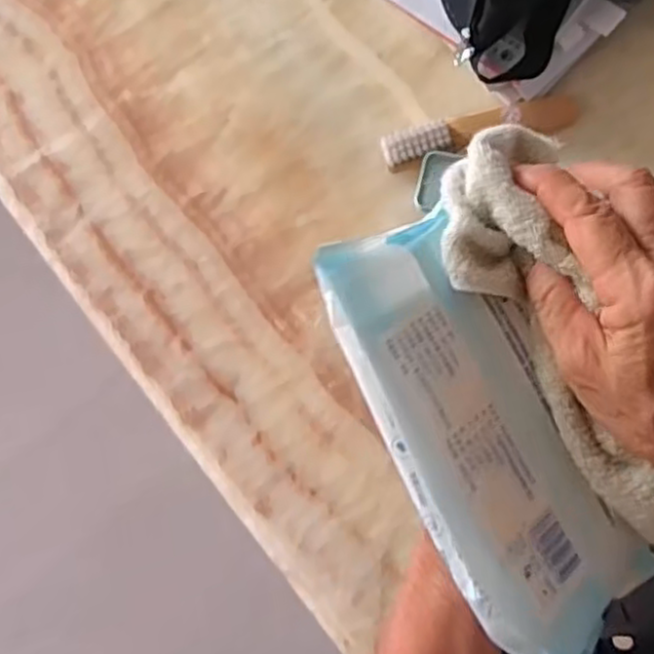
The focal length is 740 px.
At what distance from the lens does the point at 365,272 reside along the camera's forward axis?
11.56 inches

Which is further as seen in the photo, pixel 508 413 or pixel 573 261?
pixel 508 413

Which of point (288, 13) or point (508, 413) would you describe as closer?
point (508, 413)

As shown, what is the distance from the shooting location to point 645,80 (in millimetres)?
707

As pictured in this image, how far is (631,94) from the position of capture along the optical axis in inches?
27.79

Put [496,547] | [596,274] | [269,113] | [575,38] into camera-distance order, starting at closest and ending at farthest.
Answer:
[596,274] < [496,547] < [575,38] < [269,113]

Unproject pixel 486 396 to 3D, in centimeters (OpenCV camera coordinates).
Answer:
(6.7, 2.8, 30.6)

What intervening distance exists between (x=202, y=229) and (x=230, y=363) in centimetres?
14.3

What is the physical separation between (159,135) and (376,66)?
9.66 inches

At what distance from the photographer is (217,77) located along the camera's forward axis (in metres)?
0.807

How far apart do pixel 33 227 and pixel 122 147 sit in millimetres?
124

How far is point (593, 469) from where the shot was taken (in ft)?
0.992

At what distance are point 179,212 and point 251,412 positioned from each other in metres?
0.223

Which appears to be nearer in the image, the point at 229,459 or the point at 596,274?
the point at 596,274

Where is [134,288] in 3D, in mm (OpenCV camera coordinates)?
(-195, -42, 801)

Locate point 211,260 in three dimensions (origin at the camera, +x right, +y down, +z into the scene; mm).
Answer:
(-116, -71, 791)

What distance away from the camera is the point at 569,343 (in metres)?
0.284

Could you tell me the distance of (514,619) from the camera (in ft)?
0.977

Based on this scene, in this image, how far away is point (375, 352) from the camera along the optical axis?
0.291 m

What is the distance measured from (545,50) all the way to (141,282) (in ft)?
1.550

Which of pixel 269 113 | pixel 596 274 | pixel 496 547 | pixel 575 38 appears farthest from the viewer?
pixel 269 113

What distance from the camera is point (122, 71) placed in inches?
32.70

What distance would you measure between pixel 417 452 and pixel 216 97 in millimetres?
612
